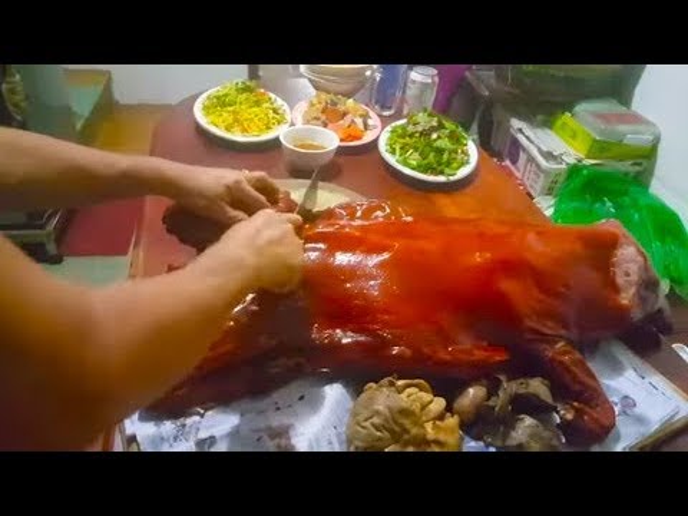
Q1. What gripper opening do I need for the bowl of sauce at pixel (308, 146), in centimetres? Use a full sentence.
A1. The bowl of sauce at pixel (308, 146) measures 11.9 cm across.

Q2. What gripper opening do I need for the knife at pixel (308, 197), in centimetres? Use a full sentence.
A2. The knife at pixel (308, 197) measures 2.8 cm across.

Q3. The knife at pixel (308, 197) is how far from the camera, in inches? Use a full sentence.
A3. The knife at pixel (308, 197) sits 71.8 in from the camera.

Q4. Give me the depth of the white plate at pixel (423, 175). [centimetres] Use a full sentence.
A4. Measured from the camera, the white plate at pixel (423, 175) is 202.8 cm away.

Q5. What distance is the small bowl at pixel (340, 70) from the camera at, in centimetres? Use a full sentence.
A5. The camera sees the small bowl at pixel (340, 70) at a depth of 222.7 cm.

